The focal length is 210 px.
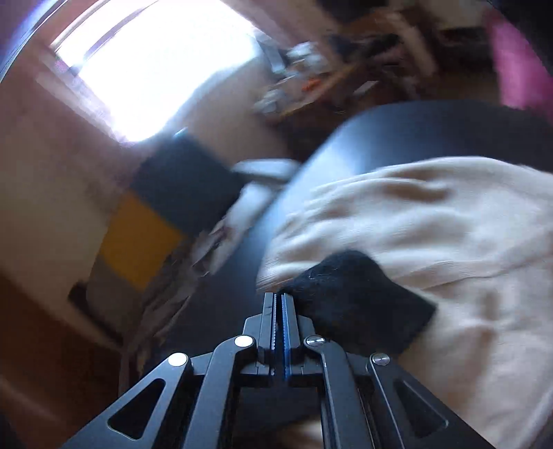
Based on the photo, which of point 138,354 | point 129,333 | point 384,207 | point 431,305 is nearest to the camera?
point 431,305

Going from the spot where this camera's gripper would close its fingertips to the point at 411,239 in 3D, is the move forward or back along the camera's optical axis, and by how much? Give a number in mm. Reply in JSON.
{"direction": "forward", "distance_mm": 43}

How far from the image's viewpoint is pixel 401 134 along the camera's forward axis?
0.294 meters

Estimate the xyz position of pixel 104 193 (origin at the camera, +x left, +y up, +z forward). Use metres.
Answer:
(0.906, 0.251, 0.834)

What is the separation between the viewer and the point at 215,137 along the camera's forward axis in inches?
44.42

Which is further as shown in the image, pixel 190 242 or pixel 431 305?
pixel 190 242

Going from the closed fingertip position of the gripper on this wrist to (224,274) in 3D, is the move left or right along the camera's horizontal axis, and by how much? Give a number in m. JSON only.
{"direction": "left", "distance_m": 0.113}

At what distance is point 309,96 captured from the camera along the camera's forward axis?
34.88 inches

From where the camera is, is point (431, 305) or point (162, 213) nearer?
point (431, 305)

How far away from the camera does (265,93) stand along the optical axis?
1.099 m

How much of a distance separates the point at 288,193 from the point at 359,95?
3.023 feet

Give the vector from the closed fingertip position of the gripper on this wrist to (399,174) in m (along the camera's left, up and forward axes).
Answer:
(-0.148, 0.116, 0.088)

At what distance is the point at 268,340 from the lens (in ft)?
0.253

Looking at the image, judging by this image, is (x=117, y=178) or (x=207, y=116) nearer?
(x=117, y=178)

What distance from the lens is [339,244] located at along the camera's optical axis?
22.4 cm

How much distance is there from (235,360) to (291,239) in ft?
0.746

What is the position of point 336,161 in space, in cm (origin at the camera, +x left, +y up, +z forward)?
(-11.8, 15.7, 38.7)

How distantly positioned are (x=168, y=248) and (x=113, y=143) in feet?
2.122

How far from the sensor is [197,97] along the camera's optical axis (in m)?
0.987

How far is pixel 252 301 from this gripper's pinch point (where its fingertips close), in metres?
0.210

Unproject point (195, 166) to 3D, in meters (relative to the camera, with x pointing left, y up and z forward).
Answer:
(0.382, 0.352, 0.906)

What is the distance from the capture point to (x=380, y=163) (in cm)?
29.5

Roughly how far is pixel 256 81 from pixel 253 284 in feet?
4.379

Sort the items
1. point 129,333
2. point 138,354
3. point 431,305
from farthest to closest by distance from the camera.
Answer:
point 129,333
point 138,354
point 431,305

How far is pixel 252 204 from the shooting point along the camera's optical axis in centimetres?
76.1

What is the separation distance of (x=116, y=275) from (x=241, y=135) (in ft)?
3.582

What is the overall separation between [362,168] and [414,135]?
11.8 cm
